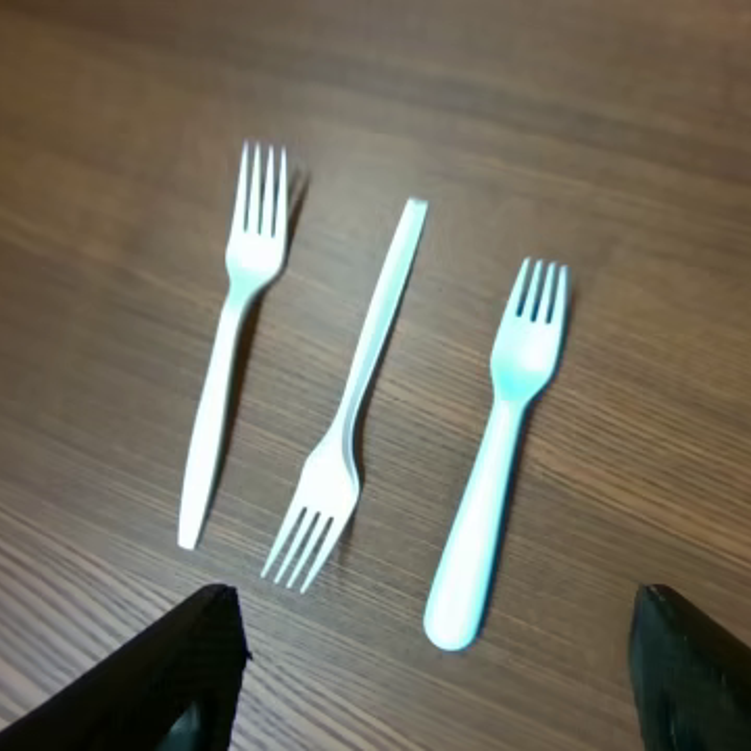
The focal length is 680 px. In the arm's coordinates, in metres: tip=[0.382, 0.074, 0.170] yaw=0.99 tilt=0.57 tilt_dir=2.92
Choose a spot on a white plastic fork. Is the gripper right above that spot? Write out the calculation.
White plastic fork: at (528, 345)
Spot straight below the gripper: (537, 494)
Offset right in the image: about -0.003 m
Offset up in the image: about 0.059 m
Image right, in the arm's axes = (cos(yaw), sin(yaw)) = (cos(0.99), sin(0.99)) = (0.549, 0.836)
Image up, in the arm's axes = (-sin(yaw), cos(yaw)) = (-0.836, 0.549)
Move = offset right * image right + offset up * image up = -0.003 * (0.549, 0.836) + 0.059 * (-0.836, 0.549) = (-0.051, 0.030) m
Goal = tip + move = (0.382, 0.074) + (-0.051, 0.030) = (0.331, 0.104) m
Distance to move = sqrt((-0.051)^2 + 0.030^2) = 0.059 m
Lined up (within 0.02 m)? 0.059 >= 0.02, so no
